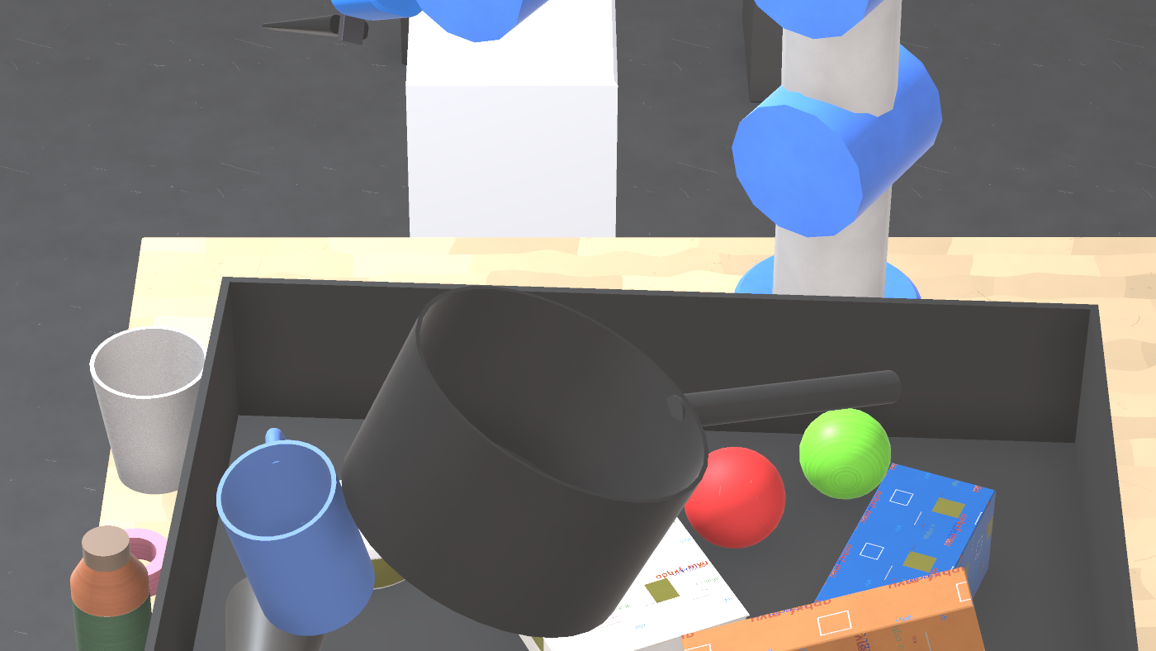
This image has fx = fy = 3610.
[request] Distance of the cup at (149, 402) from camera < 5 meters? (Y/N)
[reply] Y
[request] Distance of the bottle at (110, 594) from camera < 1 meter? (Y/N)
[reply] N
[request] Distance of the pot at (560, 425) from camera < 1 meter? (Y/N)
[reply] N
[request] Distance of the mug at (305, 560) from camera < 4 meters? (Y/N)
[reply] Y
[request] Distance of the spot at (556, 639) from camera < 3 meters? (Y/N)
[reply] Y
